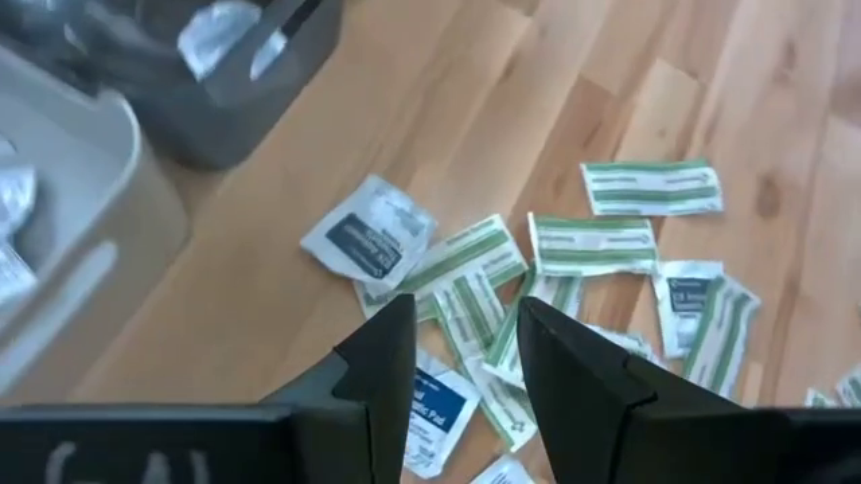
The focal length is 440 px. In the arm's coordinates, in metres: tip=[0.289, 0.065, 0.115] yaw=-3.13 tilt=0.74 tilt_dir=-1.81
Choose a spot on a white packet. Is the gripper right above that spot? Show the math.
White packet: pixel (369, 239)
Going straight down, the gripper lands at: (405, 363)
Offset right in the picture ≈ -0.020 m
Offset up in the picture ≈ 0.058 m
Picture right, in the arm's axes = (cos(yaw), sin(yaw)) = (cos(-3.13), sin(-3.13)) = (-1.000, -0.012)
Picture up, in the arm's axes = (-sin(yaw), cos(yaw)) = (0.012, -1.000)
Move = offset right × picture right + offset up × picture up = -0.020 × (-1.000, -0.012) + 0.058 × (0.012, -1.000) = (0.021, -0.058) m
New position = tip + move = (0.289, 0.065) + (0.021, -0.058) = (0.310, 0.007) m
Length of the move = √(0.021² + (-0.058)²) = 0.062 m
Lined up (within 0.02 m)? 0.062 ≥ 0.02, so no
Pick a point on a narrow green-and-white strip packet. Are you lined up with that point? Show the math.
Narrow green-and-white strip packet: pixel (713, 363)
Going straight down, the gripper lands at: (405, 363)
Offset right in the picture ≈ 0.177 m
Offset up in the picture ≈ 0.001 m
Picture right, in the arm's axes = (cos(yaw), sin(yaw)) = (cos(-3.13), sin(-3.13)) = (-1.000, -0.012)
Picture up, in the arm's axes = (-sin(yaw), cos(yaw)) = (0.012, -1.000)
Move = offset right × picture right + offset up × picture up = 0.177 × (-1.000, -0.012) + 0.001 × (0.012, -1.000) = (-0.177, -0.003) m
New position = tip + move = (0.289, 0.065) + (-0.177, -0.003) = (0.112, 0.062) m
Length of the move = √((-0.177)² + (-0.003)²) = 0.177 m
Lined up (within 0.02 m)? 0.177 ≥ 0.02, so no
